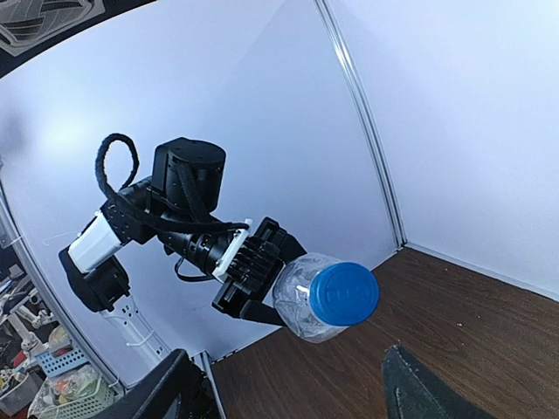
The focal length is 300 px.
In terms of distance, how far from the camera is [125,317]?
45.7 centimetres

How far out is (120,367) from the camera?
0.678 meters

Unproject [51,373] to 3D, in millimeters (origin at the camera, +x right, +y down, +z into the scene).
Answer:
(-677, 483, 583)

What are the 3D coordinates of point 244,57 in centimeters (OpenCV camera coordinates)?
(-10.3, -39.0, 69.6)

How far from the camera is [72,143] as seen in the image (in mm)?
569

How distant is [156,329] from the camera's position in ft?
2.314

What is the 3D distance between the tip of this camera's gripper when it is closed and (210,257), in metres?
0.194

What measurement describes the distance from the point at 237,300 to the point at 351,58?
77.5 centimetres

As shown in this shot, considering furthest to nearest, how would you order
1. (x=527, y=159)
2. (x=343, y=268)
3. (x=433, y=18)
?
(x=433, y=18)
(x=527, y=159)
(x=343, y=268)

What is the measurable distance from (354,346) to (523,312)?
1.292 ft

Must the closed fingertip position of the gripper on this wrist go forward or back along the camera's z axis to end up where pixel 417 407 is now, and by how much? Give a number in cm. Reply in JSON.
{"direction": "back", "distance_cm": 2.8}

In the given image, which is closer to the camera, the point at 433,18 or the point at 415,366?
the point at 415,366

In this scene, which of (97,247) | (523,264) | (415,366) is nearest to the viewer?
(415,366)

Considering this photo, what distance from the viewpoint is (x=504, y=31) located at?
361 mm

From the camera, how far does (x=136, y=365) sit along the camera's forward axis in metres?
0.695

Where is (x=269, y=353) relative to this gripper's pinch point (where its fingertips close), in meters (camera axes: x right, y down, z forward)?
(-0.038, 0.315, 0.600)

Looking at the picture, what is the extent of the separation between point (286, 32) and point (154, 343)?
2.685 feet

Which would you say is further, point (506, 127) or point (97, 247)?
point (506, 127)

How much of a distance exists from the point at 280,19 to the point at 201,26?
225 millimetres

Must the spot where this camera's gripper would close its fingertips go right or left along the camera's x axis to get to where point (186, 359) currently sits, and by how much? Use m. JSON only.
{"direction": "left", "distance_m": 0.035}

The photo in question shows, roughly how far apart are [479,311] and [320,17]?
34.97 inches

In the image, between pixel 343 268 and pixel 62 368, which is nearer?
pixel 343 268

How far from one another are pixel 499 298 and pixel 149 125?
91.0 centimetres

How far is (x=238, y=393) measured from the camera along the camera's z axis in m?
0.590

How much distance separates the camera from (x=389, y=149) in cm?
83.1

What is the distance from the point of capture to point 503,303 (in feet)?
1.676

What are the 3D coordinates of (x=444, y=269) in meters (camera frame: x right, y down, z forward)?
(0.437, 0.168, 0.716)
